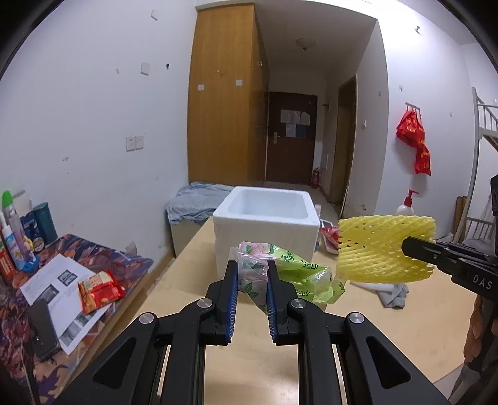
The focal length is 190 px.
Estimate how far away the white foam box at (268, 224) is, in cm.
32.3
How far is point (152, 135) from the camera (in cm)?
113.6
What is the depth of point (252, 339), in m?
0.262
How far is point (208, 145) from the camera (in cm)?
167.5
